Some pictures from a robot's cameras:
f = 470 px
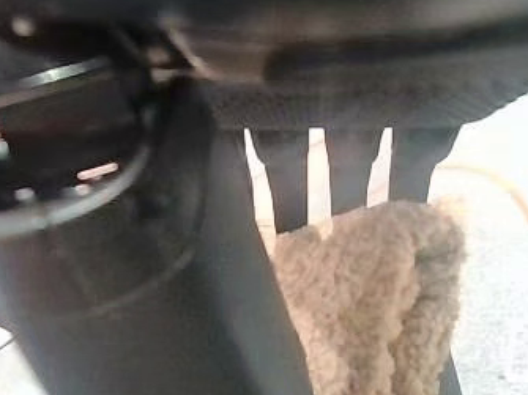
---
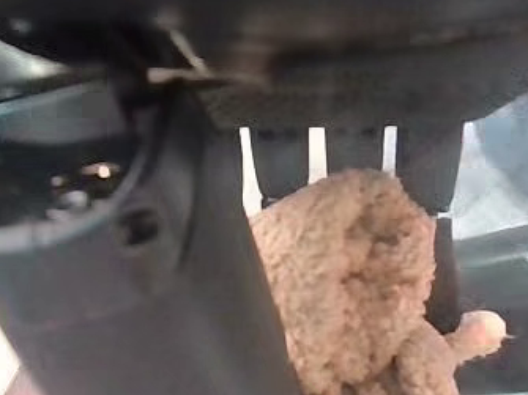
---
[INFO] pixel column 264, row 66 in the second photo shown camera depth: 6 cm.
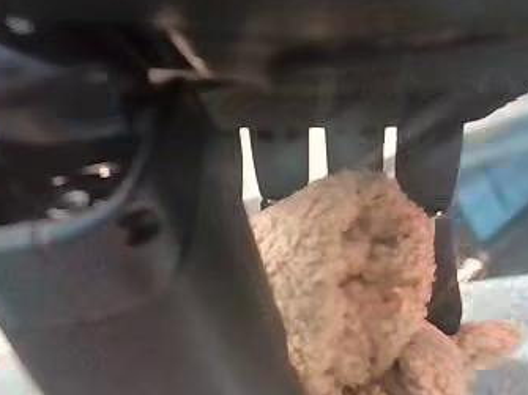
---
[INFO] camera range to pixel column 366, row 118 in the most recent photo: 7 cm.
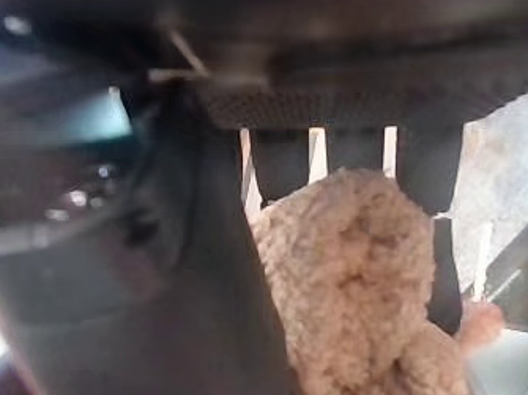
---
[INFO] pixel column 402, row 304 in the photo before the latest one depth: 9 cm.
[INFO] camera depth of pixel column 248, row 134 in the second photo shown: 11 cm.
